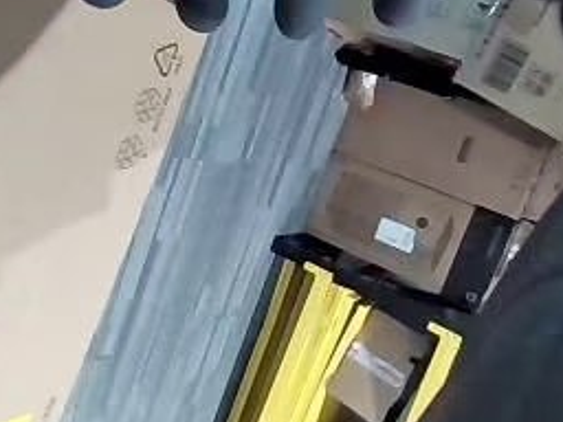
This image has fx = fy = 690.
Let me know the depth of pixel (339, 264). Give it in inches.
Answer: It's 73.2 in away.
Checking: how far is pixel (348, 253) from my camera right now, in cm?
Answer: About 191.6 cm from the camera.
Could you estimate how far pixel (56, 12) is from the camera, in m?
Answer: About 0.318 m.
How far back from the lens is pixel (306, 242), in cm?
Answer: I'd say 195.6 cm.
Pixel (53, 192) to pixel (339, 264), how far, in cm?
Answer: Roughly 152.7 cm in a straight line.
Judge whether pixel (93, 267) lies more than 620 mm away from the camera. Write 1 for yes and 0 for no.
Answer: 0
